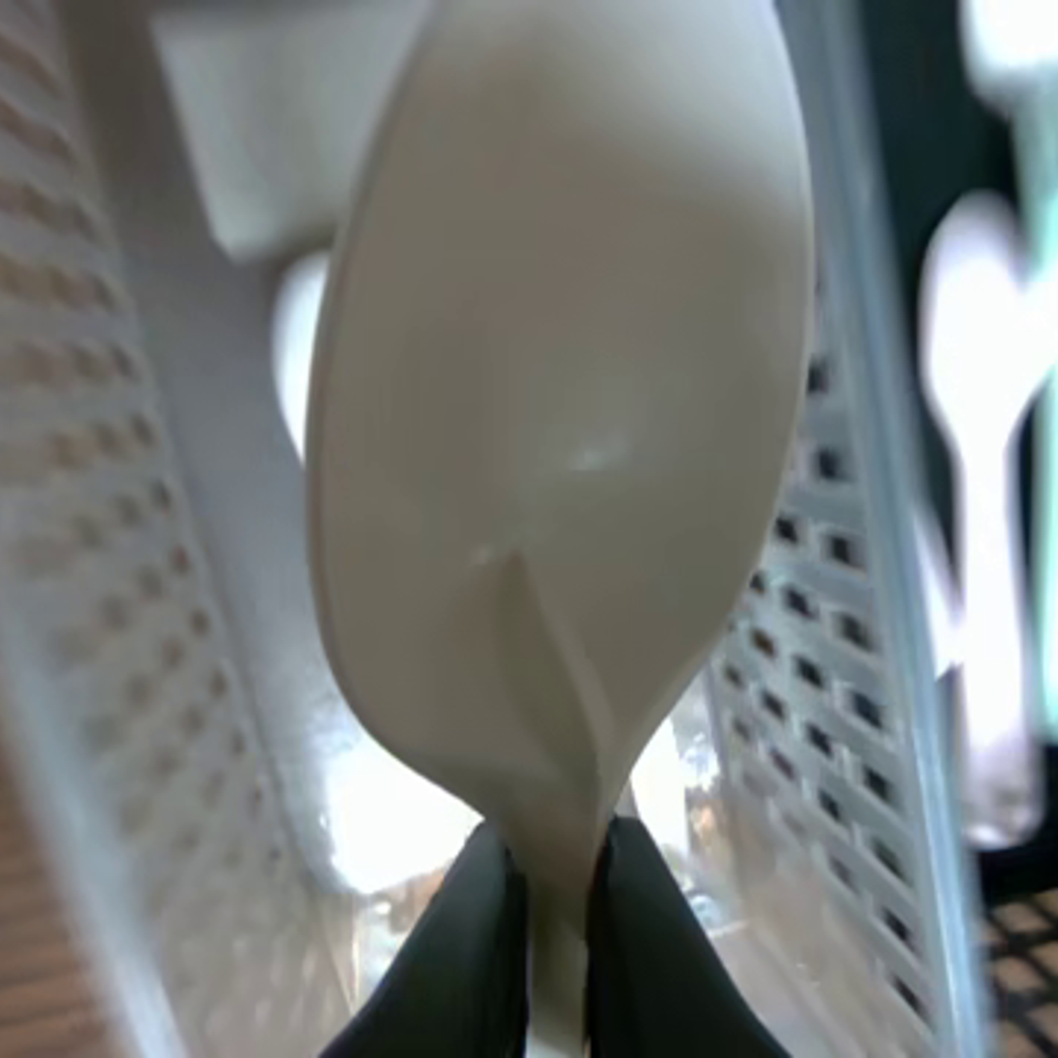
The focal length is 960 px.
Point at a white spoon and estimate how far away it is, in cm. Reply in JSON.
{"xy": [985, 354], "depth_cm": 22.0}
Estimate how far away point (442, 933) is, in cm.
6.8
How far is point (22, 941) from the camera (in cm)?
21.5
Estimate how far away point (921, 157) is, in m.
0.212
